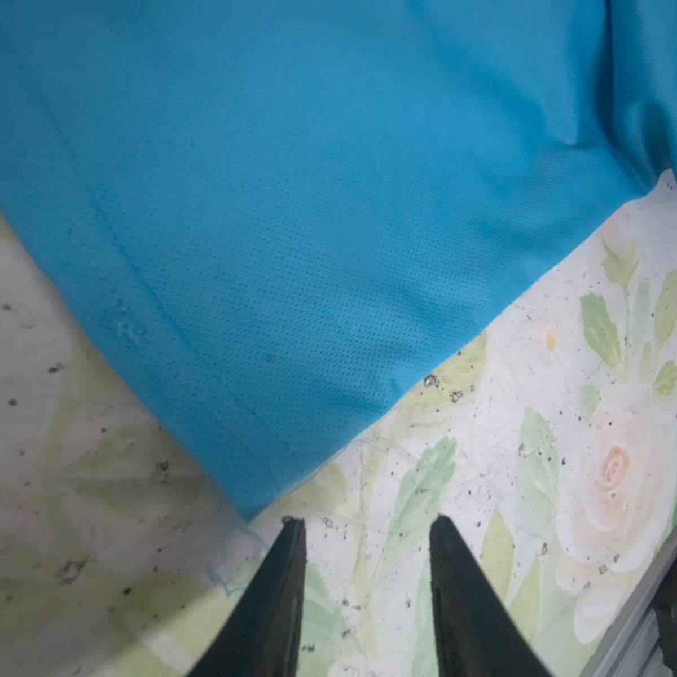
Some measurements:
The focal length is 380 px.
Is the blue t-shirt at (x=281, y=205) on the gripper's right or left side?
left
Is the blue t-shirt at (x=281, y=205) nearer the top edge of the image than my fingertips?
yes
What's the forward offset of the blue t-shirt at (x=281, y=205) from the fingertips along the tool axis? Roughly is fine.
54 millimetres
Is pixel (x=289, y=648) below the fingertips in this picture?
yes
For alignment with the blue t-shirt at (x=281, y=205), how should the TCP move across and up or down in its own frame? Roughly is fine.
25 millimetres to the left, then 67 millimetres up
